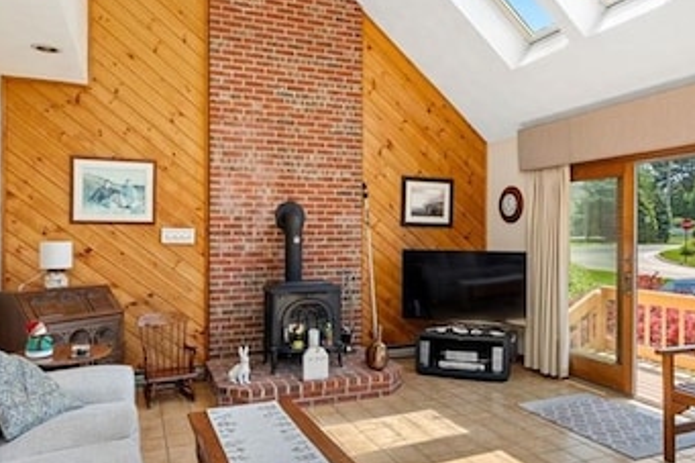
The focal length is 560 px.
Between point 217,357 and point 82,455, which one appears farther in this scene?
point 217,357

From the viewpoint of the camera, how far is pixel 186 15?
4.98m

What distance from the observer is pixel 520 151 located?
533 cm

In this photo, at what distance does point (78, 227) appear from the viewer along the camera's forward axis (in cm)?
469

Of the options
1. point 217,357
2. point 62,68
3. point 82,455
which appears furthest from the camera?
point 217,357

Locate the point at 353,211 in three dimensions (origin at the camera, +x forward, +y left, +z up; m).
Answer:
(5.44, -0.07, 0.19)

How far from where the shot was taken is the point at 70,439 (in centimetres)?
239

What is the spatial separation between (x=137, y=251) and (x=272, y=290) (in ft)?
3.95

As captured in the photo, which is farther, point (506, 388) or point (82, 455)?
point (506, 388)

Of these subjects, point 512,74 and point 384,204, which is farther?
point 384,204

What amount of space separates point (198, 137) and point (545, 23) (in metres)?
3.04

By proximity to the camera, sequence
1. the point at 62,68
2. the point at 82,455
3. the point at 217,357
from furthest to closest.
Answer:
the point at 217,357, the point at 62,68, the point at 82,455

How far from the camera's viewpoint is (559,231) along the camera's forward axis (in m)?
4.90

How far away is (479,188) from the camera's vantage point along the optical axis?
5991 mm

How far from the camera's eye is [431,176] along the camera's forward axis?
5805mm

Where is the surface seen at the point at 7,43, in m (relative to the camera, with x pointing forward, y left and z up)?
(3.70, 2.14, 1.18)

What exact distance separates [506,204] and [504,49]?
5.26 ft

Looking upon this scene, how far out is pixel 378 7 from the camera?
209 inches

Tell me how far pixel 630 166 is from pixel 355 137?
8.05ft

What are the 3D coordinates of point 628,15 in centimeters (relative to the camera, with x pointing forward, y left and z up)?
(368, -187, 143)

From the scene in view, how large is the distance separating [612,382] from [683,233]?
136cm

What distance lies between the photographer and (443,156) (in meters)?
5.84

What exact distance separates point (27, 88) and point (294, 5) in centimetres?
236
